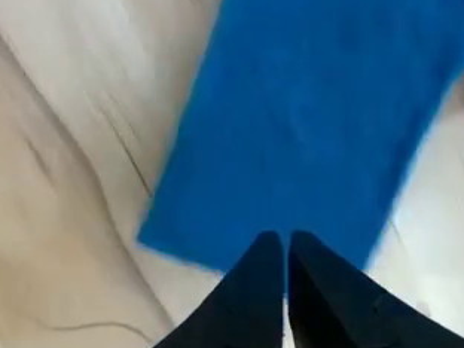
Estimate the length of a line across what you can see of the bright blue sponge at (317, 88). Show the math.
Physical size ≈ 6.3 cm
Opposite edges: (207, 49), (428, 128)
Size in the image = √((428 − 207)² + (128 − 49)²) = 235 px
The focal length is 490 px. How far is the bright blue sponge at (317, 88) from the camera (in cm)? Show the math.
Depth = focal length × physical size ÷ size in the image = 490 × 6.3 ÷ 235 = 13.1 cm
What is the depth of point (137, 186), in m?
0.143
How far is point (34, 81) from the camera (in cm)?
13.6
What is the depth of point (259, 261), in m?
0.088
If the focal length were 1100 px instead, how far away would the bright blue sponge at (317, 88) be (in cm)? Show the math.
Depth = focal length × physical size ÷ size in the image = 1100 × 6.3 ÷ 235 = 29.5 cm
